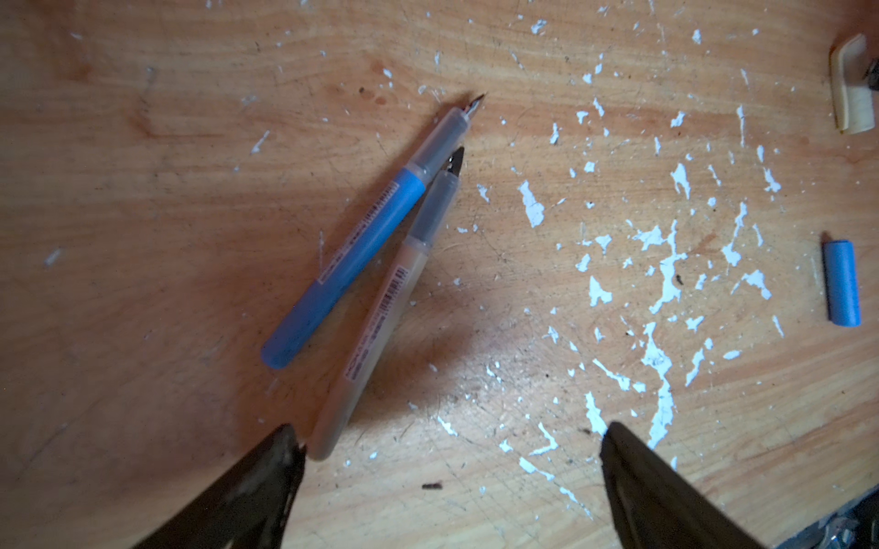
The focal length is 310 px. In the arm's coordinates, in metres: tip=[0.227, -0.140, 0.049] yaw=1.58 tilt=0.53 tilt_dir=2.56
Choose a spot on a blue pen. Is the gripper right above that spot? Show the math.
Blue pen: at (404, 191)
Spot straight below the gripper: (415, 391)
Error right in the image ≈ -0.007 m
Error up in the image ≈ 0.075 m
Image right, in the arm's axes = (cos(yaw), sin(yaw)) = (cos(1.58), sin(1.58)) = (-0.009, 1.000)
Image up, in the arm's axes = (-sin(yaw), cos(yaw)) = (-1.000, -0.009)
Move = error right × image right + error up × image up = -0.007 × (-0.009, 1.000) + 0.075 × (-1.000, -0.009) = (-0.075, -0.008) m
Goal = tip + move = (0.227, -0.140) + (-0.075, -0.008) = (0.152, -0.148) m
Length of the move = √((-0.075)² + (-0.008)²) = 0.075 m
Lined up (within 0.02 m)? 0.075 ≥ 0.02, so no
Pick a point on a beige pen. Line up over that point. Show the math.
Beige pen: at (410, 260)
Spot straight below the gripper: (415, 391)
Error right in the image ≈ -0.005 m
Error up in the image ≈ 0.052 m
Image right, in the arm's axes = (cos(yaw), sin(yaw)) = (cos(1.58), sin(1.58)) = (-0.009, 1.000)
Image up, in the arm's axes = (-sin(yaw), cos(yaw)) = (-1.000, -0.009)
Move = error right × image right + error up × image up = -0.005 × (-0.009, 1.000) + 0.052 × (-1.000, -0.009) = (-0.052, -0.005) m
Goal = tip + move = (0.227, -0.140) + (-0.052, -0.005) = (0.175, -0.145) m
Length of the move = √((-0.052)² + (-0.005)²) = 0.052 m
Lined up to begin with (within 0.02 m)? 0.052 ≥ 0.02, so no
